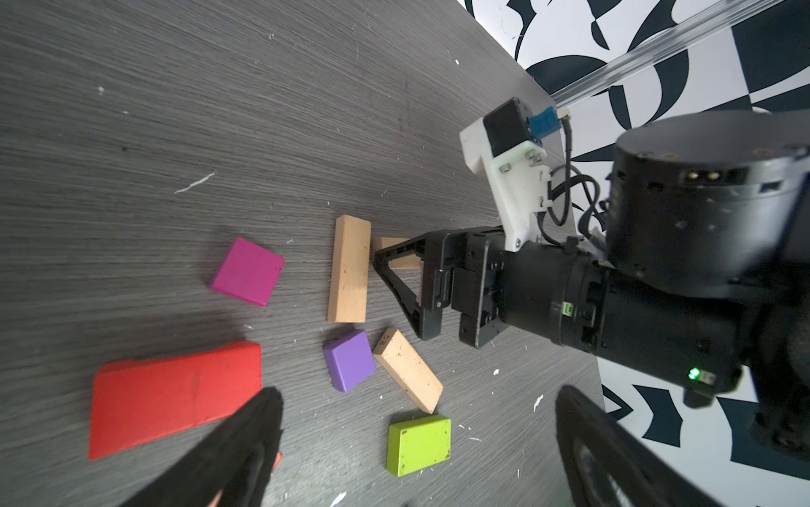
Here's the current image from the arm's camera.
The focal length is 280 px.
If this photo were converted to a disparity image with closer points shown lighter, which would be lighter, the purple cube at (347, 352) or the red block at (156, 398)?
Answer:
the red block
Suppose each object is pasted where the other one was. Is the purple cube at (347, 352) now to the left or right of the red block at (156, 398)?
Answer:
left
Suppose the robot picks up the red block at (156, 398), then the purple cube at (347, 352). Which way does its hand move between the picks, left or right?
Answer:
right
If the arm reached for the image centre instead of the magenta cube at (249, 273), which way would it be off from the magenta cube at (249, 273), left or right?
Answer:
right
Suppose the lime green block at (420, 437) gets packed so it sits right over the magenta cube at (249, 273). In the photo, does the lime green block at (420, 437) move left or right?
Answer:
left
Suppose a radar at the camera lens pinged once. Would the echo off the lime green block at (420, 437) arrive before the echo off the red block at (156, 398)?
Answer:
no
